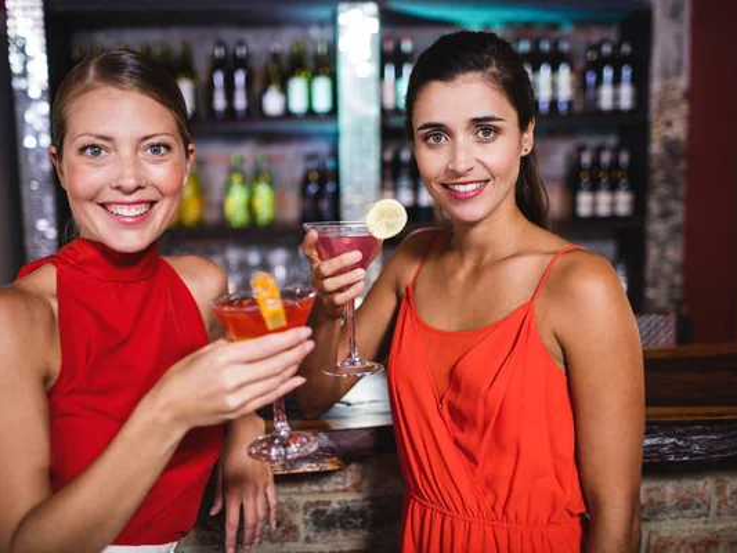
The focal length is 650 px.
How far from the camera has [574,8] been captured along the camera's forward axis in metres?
3.24

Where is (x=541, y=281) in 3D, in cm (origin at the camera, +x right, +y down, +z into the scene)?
(34, 1, 128)

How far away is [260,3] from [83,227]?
2.28 metres

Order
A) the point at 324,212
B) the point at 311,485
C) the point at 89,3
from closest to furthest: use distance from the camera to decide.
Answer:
the point at 311,485
the point at 89,3
the point at 324,212

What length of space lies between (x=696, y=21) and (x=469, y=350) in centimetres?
296

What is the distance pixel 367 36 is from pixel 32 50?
1564 millimetres

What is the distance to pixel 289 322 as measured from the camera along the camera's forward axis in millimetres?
1001

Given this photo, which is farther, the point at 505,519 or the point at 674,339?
the point at 674,339

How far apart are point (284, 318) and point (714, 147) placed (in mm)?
3241

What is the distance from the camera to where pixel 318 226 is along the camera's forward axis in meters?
1.37

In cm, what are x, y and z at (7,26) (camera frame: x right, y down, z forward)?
(-166, -115, 300)

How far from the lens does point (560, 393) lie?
1245 mm

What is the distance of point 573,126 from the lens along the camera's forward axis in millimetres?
3507

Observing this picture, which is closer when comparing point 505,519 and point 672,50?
point 505,519

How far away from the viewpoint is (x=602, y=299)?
46.7 inches

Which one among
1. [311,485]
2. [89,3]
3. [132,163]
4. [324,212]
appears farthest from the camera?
[324,212]

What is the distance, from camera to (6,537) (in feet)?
3.01

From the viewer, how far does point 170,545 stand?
1157 mm

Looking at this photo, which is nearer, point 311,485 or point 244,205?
point 311,485

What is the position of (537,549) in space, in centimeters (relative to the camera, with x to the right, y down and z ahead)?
(32, 52, 124)

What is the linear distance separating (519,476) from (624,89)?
2766 mm

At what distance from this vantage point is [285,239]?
11.7 ft

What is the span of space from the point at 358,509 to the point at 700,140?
291cm
